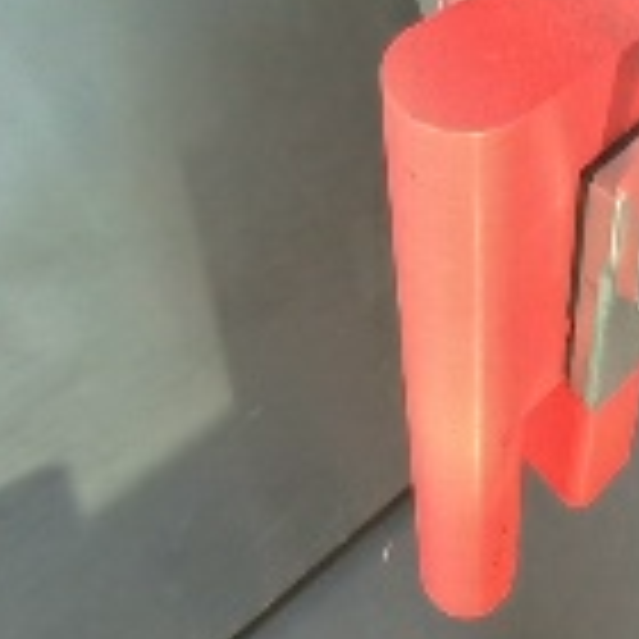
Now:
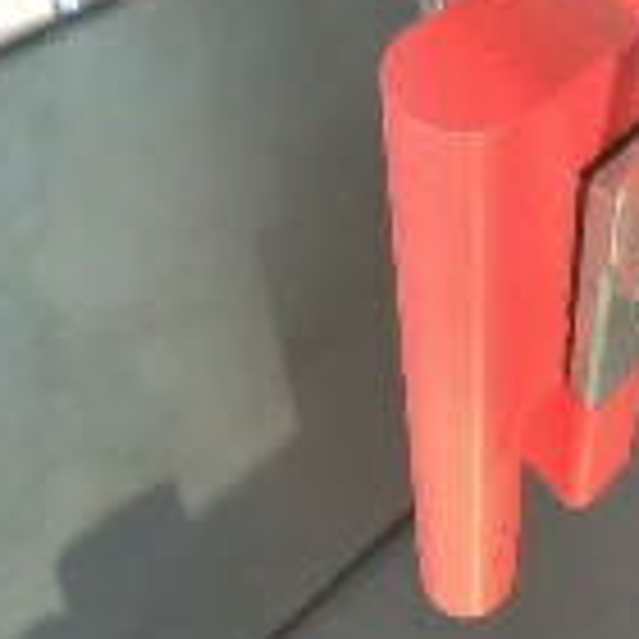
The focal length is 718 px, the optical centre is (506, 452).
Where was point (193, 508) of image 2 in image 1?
[91, 501]
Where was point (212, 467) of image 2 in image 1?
[117, 450]
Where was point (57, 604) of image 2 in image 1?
out of view
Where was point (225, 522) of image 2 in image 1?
[135, 521]
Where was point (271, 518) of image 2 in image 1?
[196, 517]
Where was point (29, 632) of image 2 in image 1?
out of view
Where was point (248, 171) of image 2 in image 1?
[173, 71]
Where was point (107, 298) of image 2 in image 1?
out of view
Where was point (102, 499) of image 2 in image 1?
out of view
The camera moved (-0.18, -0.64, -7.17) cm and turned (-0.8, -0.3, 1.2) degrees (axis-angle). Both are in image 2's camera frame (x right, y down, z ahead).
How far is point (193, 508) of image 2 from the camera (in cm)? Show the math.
In image 1: (91, 501)
Lens distortion: small, but non-square pixels can throw off triangulation
Depth ≈ 31.2 cm
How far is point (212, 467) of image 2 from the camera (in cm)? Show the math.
In image 1: (117, 450)
Lens distortion: small
With the camera's turn undone = (117, 450) rotated by (0.8, 0.3, -1.2) degrees = (122, 448)
Parallax in x = 122 - 212 = -90 px
Pixels from centre = 122 - 506 = -384 px
Depth = (focal length · move right - pixels from centre · move ahead) / parallax = (718 · (-0.18) - (-384) · (-7.17)) / (-90) = (-129.24 - 2753.28) / (-90) = -2882.52 / (-90) = 32.0 cm
